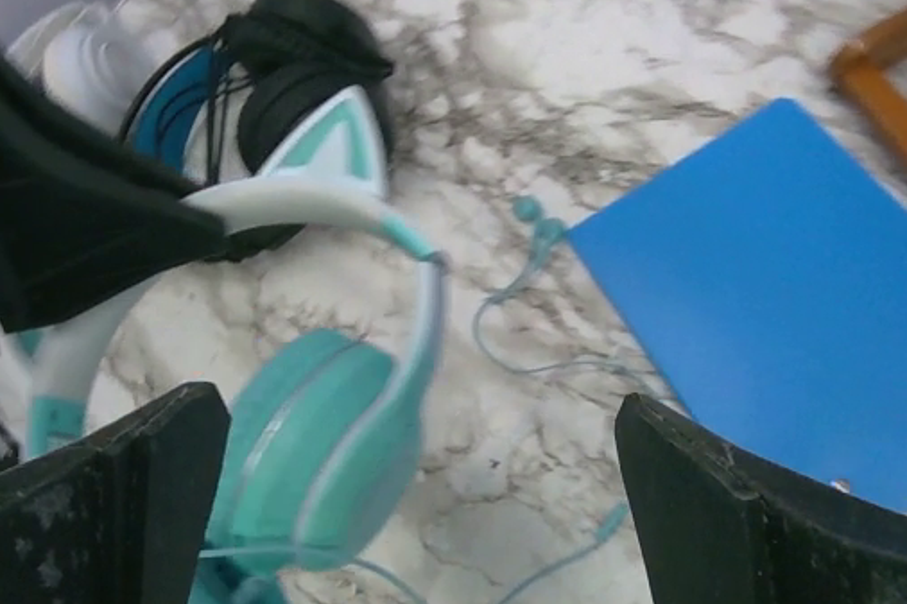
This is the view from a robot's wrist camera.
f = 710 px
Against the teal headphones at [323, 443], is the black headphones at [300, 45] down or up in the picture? up
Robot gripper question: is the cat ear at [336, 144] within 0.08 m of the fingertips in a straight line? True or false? False
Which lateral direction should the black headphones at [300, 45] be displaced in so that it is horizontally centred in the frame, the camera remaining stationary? right
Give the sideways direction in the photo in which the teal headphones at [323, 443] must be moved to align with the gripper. right
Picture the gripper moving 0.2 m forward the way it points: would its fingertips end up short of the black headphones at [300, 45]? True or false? True
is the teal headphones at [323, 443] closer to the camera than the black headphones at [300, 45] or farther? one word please closer
